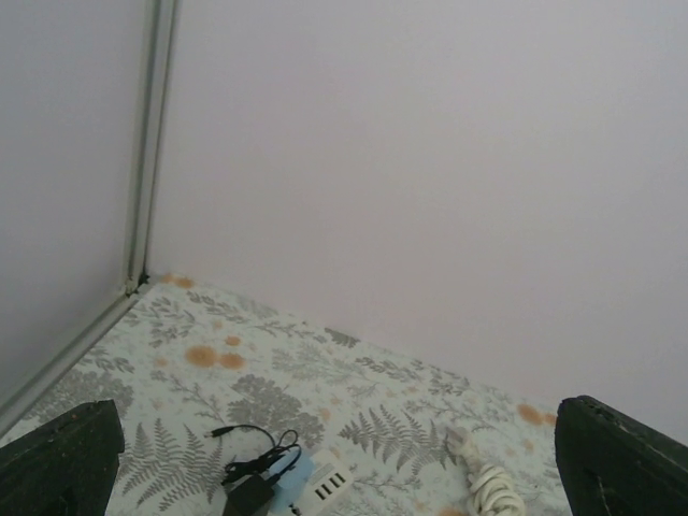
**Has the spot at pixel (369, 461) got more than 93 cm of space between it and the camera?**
no

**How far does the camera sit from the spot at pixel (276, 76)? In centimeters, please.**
roughly 57.0 cm

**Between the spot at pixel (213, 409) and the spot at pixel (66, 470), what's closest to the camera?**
the spot at pixel (66, 470)

